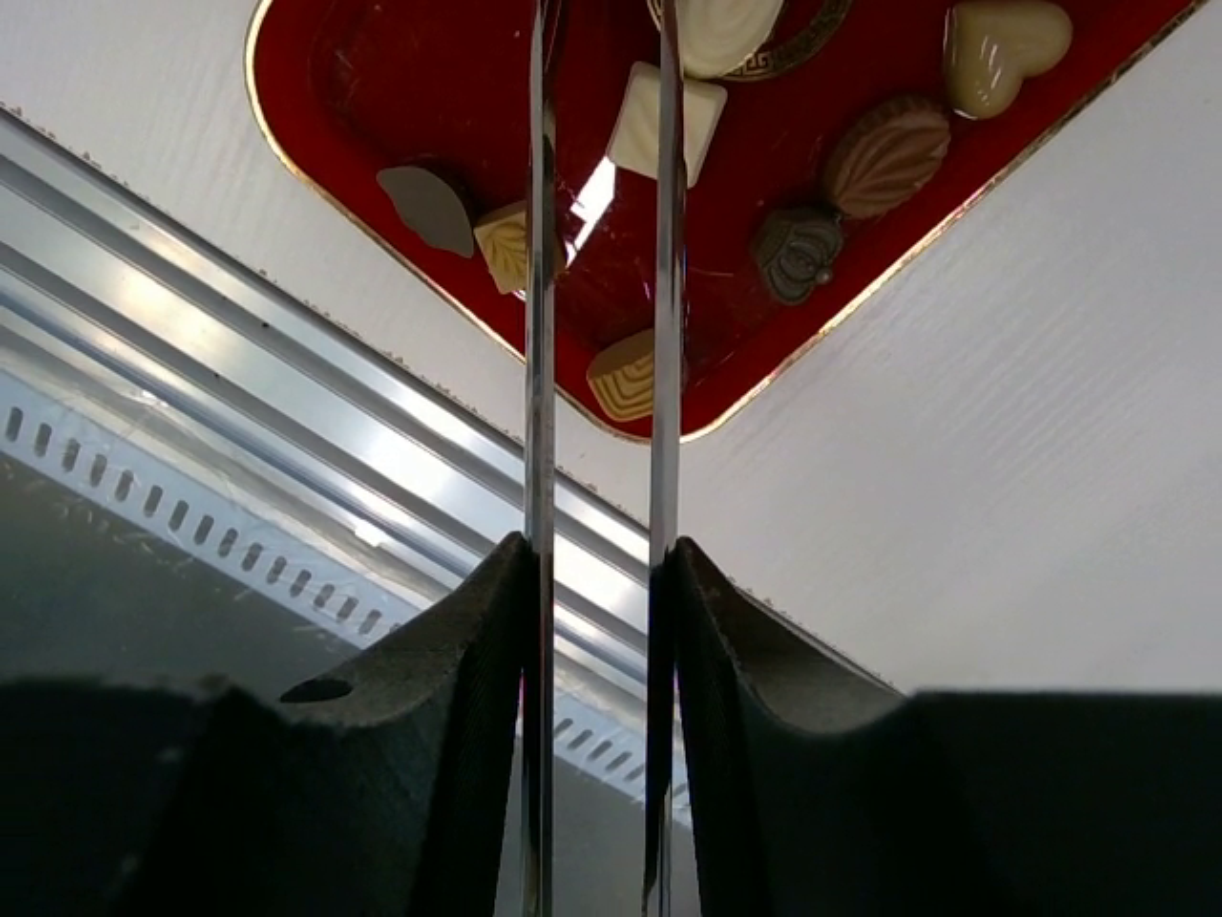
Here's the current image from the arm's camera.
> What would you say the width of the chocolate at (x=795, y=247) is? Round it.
2 cm
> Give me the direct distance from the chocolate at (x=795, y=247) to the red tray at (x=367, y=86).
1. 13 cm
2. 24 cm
1
